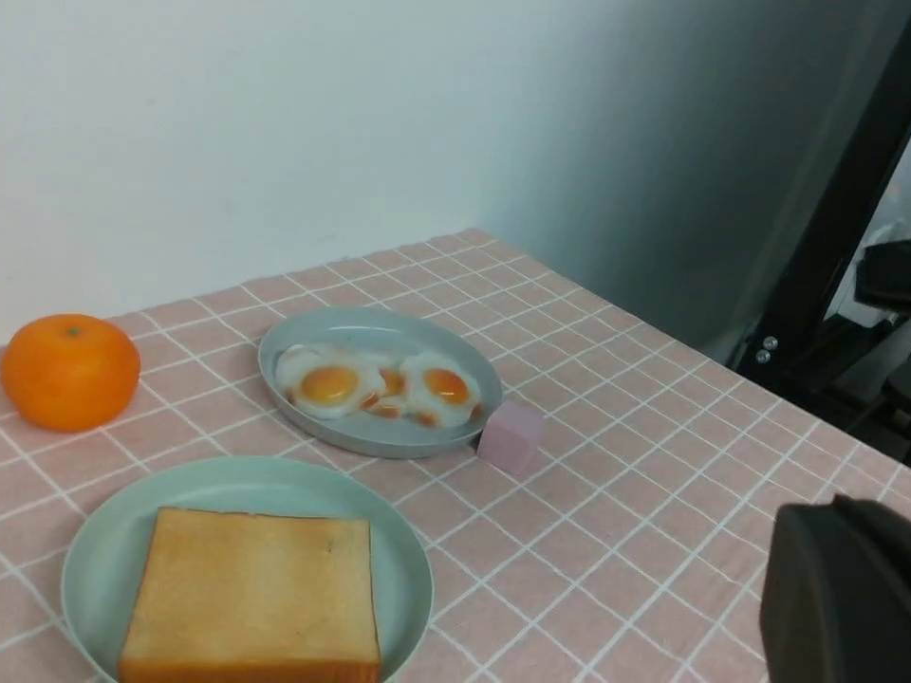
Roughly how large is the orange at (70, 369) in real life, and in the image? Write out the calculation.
Physical size ≈ 7.1 cm
Edge pixels: (70, 314), (70, 431)
Apparent size = 431 - 314 = 117 px
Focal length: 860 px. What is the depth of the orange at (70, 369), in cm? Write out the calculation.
Distance = focal length · physical size / apparent size = 860 · 7.1 / 117 = 52.2 cm
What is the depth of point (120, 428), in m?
0.557
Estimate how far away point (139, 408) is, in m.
0.579
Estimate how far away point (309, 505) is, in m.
0.533
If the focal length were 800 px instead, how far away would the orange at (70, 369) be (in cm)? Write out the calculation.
Distance = focal length · physical size / apparent size = 800 · 7.1 / 117 = 48.5 cm
